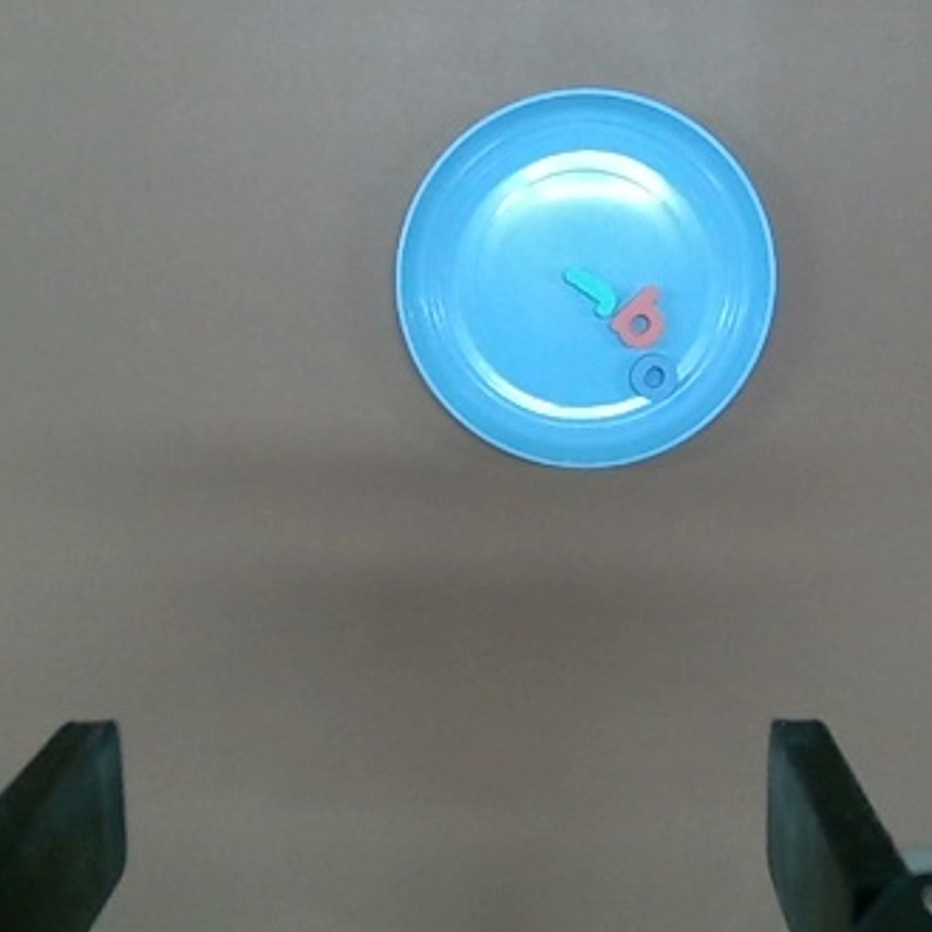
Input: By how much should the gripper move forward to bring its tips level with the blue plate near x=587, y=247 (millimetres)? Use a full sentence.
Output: Depth-wise, along the approach, the blue plate near x=587, y=247 lies in front of the fingers by 431 millimeters.
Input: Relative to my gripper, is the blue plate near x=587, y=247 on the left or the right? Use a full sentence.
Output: With the gripper as reference, the blue plate near x=587, y=247 sits to the right.
